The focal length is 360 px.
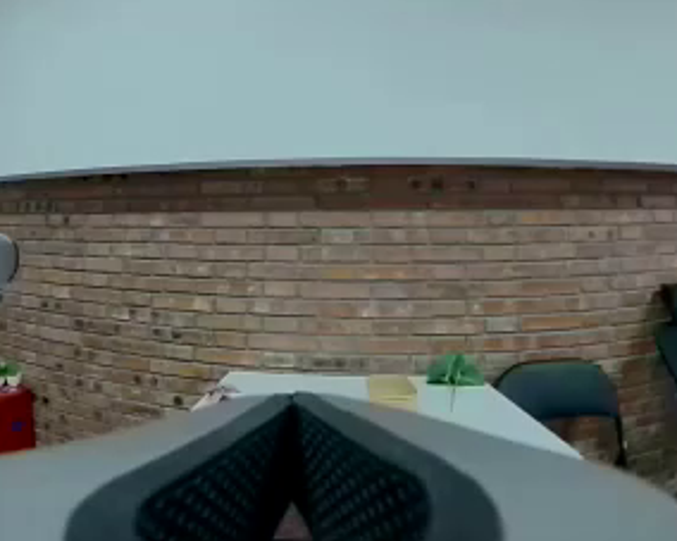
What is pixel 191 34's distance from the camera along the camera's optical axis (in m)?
1.006

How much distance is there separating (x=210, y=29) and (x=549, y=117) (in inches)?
45.48

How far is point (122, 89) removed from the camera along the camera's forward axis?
1016mm

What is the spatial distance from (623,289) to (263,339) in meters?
1.249

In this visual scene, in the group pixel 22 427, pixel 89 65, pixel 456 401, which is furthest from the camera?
pixel 22 427

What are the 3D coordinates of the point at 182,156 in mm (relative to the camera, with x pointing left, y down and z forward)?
(488, -354, 1019)

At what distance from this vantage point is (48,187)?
118.2cm

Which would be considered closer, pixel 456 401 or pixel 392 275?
pixel 456 401

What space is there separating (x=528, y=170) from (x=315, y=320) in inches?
34.02

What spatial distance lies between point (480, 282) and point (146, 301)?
1.131 metres

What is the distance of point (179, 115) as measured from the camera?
3.332 ft

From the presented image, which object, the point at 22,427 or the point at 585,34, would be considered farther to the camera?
the point at 22,427

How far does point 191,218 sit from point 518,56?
1.227 m

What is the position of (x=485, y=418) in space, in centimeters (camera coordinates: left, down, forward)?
(-34.7, 35.2, 82.2)

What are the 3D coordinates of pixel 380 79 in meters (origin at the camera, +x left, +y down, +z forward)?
(-0.139, -0.576, 1.003)

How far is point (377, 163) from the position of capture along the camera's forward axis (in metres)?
1.032

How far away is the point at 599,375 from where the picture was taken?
107.9 centimetres

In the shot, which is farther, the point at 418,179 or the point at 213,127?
the point at 418,179

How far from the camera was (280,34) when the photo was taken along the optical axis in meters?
1.003

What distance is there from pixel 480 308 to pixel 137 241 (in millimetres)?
1197

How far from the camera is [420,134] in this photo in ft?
3.296

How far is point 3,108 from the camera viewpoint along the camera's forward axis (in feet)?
3.372

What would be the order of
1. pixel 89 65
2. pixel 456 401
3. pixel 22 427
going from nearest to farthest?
pixel 456 401, pixel 89 65, pixel 22 427
